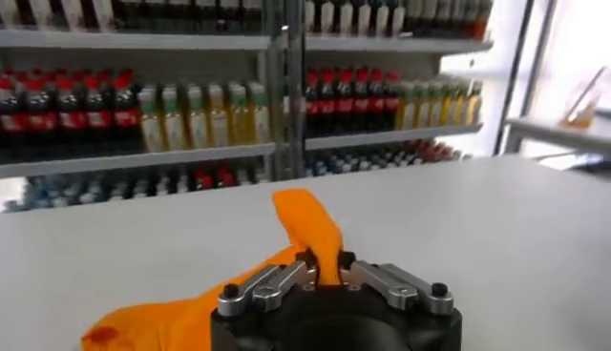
Of the spot at (x=361, y=239) and the spot at (x=379, y=89), is the latter farther from the camera? Answer yes or no. -> yes
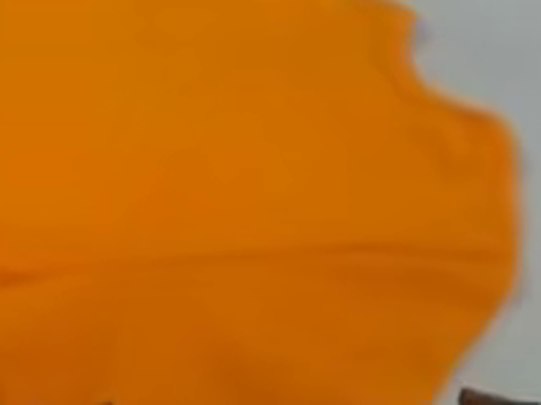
Of the spot at (x=302, y=187) and the sleeve seen at (x=206, y=395), is the latter farther from the camera? Answer yes or no. -> no
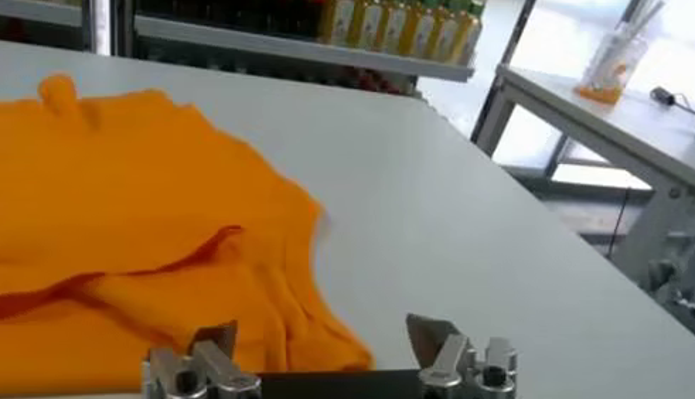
Of the orange T-shirt seen at (x=70, y=204) and the counter seen at (x=493, y=246), is the latter farther from the camera? Answer yes or no. -> yes
